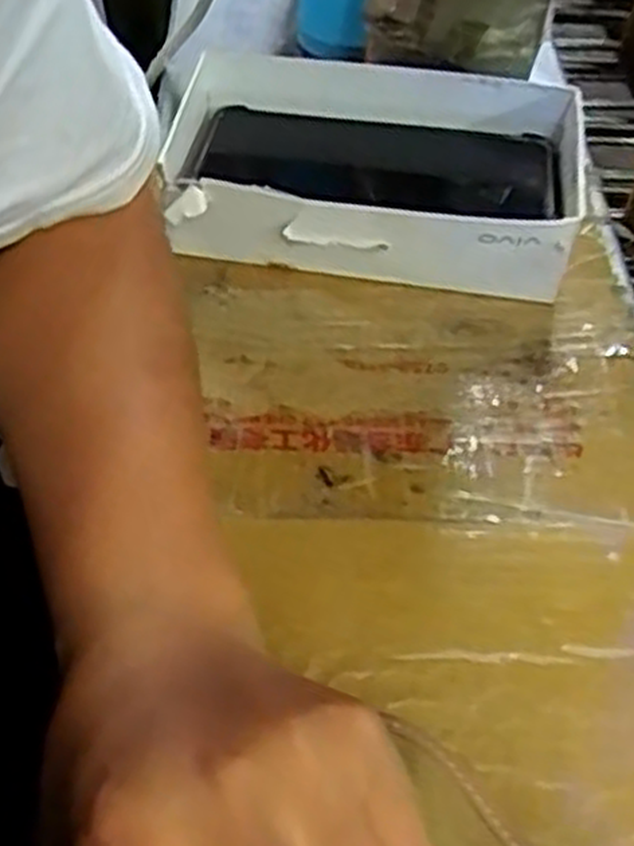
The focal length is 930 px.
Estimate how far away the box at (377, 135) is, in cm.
44.8
